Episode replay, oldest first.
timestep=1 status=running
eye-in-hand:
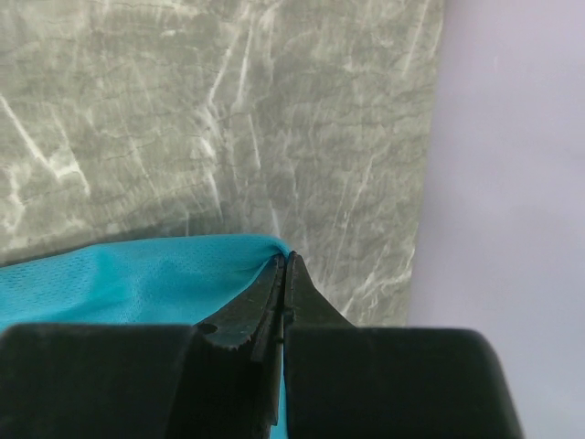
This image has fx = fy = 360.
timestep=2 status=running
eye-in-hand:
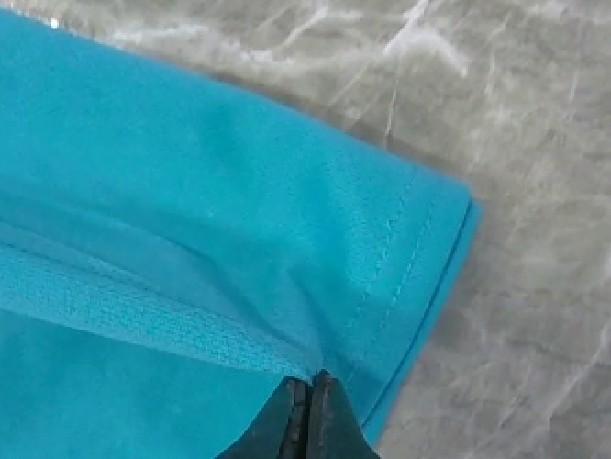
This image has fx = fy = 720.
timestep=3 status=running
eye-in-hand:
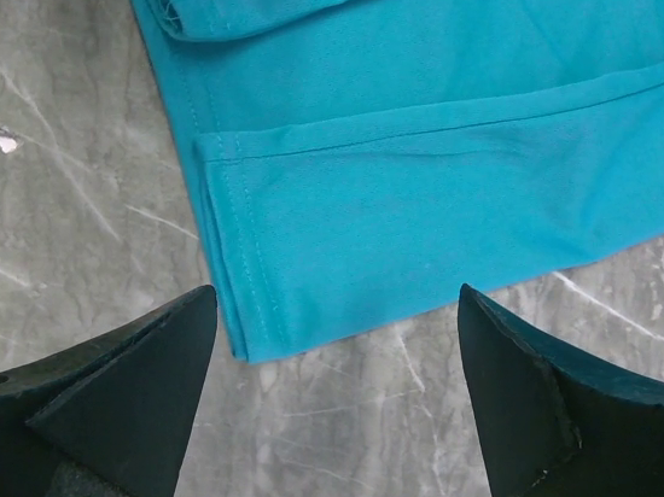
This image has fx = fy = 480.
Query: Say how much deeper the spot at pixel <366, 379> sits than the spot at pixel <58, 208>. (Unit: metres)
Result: The spot at pixel <366, 379> sits 0.032 m further back.
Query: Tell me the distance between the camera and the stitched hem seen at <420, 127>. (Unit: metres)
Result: It's about 0.207 m away.
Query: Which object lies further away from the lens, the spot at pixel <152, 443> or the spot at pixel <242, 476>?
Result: The spot at pixel <242, 476>.
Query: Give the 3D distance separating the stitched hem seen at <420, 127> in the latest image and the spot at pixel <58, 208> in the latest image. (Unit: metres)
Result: It comes to 0.154 m.
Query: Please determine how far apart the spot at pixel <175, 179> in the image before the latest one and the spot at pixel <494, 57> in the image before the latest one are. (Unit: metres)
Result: They're about 0.095 m apart.
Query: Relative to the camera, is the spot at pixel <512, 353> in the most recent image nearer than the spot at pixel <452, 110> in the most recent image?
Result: yes
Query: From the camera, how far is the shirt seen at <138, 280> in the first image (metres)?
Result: 0.153 m or so.
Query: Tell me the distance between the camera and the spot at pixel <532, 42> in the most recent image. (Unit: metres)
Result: About 0.209 m.
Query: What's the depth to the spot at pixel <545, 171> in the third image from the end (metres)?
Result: The depth is 0.206 m.
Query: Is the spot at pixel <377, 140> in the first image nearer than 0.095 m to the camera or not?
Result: no
